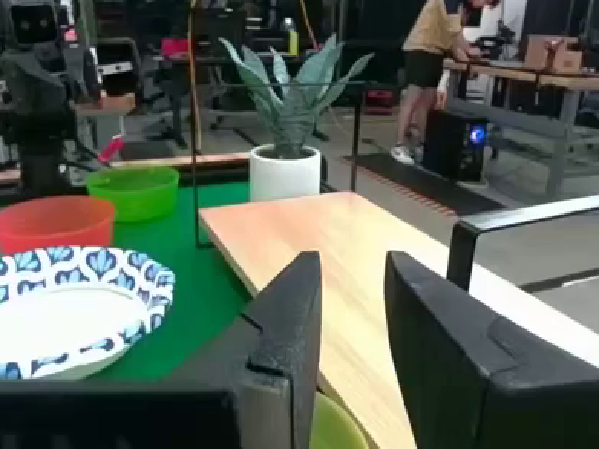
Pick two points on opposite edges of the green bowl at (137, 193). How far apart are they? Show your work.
Physical size: about 10.6 cm
Opposite edges: (89, 194), (176, 194)
Size in the image = 176 - 89 = 87 px
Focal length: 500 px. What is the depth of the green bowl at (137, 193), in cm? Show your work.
Distance = focal length * physical size / size in the image = 500 * 10.6 / 87 = 60.9 cm
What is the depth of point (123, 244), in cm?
56.3
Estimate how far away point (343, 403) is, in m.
0.274
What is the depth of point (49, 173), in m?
0.679
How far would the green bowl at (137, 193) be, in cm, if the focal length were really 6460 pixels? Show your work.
Distance = focal length * physical size / size in the image = 6460 * 10.6 / 87 = 787.1 cm
